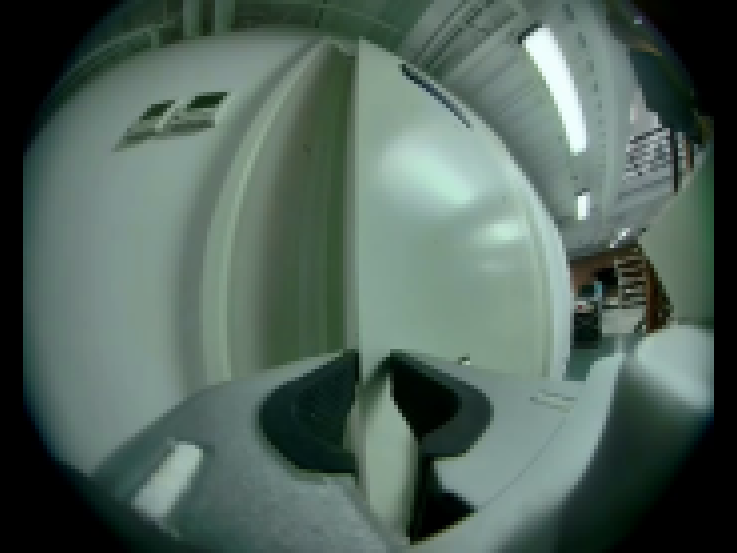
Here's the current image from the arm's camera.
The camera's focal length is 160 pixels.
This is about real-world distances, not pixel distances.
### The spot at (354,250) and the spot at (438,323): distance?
roughly 9.8 centimetres

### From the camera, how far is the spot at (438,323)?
roughly 13.9 centimetres

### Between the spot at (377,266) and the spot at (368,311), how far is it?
roughly 3.5 centimetres

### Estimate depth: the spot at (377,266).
roughly 12.3 centimetres

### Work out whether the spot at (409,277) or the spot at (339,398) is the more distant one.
the spot at (409,277)

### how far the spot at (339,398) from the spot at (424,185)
roughly 20.0 centimetres

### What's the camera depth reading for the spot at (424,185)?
roughly 15.5 centimetres

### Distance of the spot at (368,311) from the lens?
roughly 11.5 centimetres

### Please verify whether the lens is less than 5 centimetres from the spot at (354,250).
no

